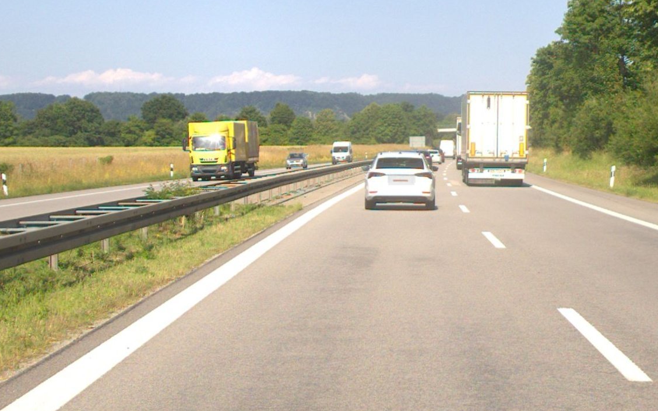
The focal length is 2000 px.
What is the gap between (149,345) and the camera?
15.2m

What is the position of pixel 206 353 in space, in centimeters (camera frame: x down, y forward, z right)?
(108, 1469, -90)

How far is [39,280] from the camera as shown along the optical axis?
20131 millimetres

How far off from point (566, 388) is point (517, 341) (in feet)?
9.34

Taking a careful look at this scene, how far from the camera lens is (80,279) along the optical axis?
21.6 meters

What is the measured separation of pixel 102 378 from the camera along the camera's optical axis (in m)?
13.1

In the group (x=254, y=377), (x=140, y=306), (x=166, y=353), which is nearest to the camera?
(x=254, y=377)

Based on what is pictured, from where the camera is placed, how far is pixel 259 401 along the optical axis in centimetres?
1205

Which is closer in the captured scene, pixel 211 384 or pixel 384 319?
pixel 211 384

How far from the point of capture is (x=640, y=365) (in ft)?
45.9

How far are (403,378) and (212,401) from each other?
1.77 m

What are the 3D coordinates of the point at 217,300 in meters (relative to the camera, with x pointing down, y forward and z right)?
(0.92, 19.57, -1.09)

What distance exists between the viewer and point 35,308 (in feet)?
56.2

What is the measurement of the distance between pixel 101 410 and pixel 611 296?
9857mm

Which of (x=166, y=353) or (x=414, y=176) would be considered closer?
(x=166, y=353)

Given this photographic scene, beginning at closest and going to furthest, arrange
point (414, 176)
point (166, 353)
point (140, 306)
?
point (166, 353) → point (140, 306) → point (414, 176)

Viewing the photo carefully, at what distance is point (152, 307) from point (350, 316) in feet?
6.25

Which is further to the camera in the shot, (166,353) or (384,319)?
(384,319)

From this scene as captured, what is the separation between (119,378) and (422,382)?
1.97 m

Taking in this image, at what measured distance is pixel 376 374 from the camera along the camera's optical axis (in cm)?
1339

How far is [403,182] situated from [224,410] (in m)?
36.5

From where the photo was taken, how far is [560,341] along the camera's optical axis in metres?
15.6

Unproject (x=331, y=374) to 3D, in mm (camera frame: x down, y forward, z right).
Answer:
(1124, 13359, 17)
